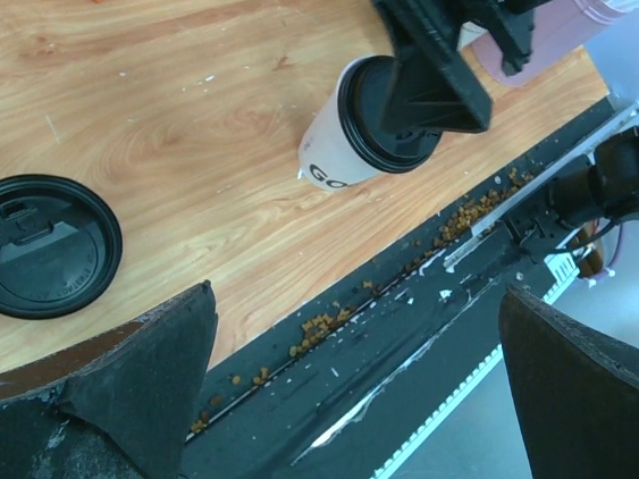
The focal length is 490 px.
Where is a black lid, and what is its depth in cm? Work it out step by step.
Position in the image: (33, 232)
Endpoints: (35, 175), (35, 318)
Size in pixels = 318 - 175 = 143 px
True size ≈ 9.2 cm
Depth = focal length * true size / size in pixels = 490 * 9.2 / 143 = 31.5 cm
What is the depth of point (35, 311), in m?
0.30
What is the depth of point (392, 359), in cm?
45.1
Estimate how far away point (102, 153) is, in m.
0.37
